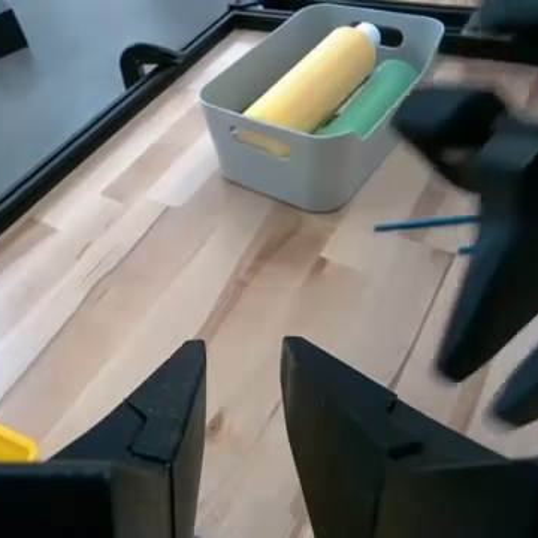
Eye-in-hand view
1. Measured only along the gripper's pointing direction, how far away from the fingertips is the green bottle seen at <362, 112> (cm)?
32.4cm.
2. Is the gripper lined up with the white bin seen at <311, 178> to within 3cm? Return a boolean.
False
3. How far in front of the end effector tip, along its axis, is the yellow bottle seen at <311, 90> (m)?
0.321m.
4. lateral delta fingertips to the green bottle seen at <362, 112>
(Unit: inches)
Right 4.9in.
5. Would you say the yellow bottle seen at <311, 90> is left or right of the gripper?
Right.
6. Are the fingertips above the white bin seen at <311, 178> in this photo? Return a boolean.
False.
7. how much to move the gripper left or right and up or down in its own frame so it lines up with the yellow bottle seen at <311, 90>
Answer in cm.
Right 8.0cm and up 6.2cm.
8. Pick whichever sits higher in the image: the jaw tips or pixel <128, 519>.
The jaw tips.
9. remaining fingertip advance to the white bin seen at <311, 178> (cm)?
27.9cm.
